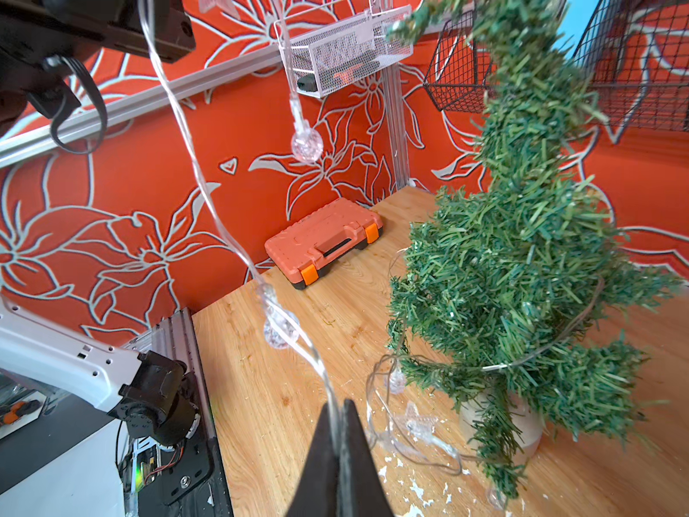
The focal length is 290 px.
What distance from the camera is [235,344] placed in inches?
23.88

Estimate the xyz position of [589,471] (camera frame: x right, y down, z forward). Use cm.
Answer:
(27.7, 22.4, 33.8)

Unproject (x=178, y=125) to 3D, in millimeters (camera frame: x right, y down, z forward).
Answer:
(-343, -256, 583)

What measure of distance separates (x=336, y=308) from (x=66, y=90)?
49.3 centimetres

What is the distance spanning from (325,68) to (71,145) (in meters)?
0.481

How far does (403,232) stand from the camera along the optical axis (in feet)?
2.454

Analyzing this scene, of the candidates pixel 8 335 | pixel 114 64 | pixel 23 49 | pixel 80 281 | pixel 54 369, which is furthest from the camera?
pixel 80 281

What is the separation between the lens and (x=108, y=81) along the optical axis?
49.9cm

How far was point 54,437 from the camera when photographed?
21.14 inches

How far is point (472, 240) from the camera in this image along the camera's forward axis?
231 millimetres

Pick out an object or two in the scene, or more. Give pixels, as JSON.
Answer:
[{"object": "string lights", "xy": [305, 145]}]

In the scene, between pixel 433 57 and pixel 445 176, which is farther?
pixel 445 176

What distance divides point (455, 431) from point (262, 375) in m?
0.331

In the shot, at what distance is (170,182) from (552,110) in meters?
0.676

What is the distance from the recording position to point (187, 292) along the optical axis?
28.70 inches

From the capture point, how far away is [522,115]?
156 mm

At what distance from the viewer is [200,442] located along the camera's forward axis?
1.516ft

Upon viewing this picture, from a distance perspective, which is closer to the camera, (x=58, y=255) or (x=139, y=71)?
(x=139, y=71)
